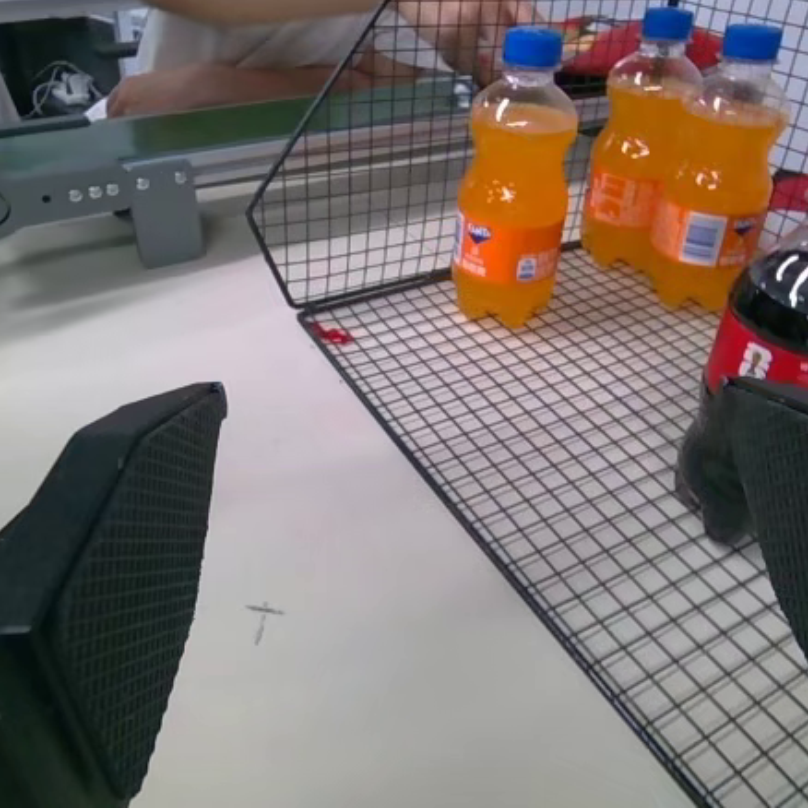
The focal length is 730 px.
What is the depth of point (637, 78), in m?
0.45
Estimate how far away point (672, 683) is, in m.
0.24
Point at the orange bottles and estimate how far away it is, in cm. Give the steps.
Position in the image: (637, 163)
Edge pixels: (599, 263), (677, 9)
Span in pixels = sqrt((677 - 599)^2 + (263 - 9)^2) = 266 px
True span: about 16.5 cm
Distance from the camera = focal length * true span / span in pixels = 730 * 16.5 / 266 = 45.3 cm
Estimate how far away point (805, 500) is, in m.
0.08
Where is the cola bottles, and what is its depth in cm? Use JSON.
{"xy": [801, 327], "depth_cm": 27.4}
